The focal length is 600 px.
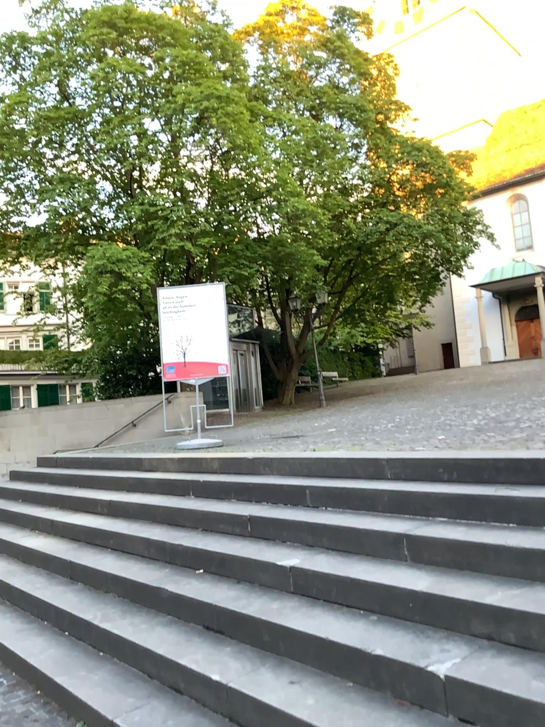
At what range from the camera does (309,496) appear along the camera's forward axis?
4.02m

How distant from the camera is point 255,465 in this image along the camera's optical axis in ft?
15.5

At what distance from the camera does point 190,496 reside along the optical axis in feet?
15.8

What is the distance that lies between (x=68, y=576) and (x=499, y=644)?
10.5 feet

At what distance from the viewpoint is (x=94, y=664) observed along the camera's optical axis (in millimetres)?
3291

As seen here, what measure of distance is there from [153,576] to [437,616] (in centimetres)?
202

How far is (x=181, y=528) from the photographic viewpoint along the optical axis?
4.38m

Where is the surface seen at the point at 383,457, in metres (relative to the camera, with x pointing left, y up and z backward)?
(-0.72, -0.66, -3.89)

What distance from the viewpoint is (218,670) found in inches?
106

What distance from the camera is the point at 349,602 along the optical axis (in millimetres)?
2879

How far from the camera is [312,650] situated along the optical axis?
263 centimetres

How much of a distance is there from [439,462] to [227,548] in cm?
141

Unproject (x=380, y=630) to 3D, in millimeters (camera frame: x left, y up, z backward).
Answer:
(-461, -1162, -2547)

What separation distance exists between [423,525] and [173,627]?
4.82 ft

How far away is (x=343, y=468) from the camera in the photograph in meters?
4.12

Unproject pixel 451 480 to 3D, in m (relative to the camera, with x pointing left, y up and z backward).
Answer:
(-1.03, -0.71, -3.46)
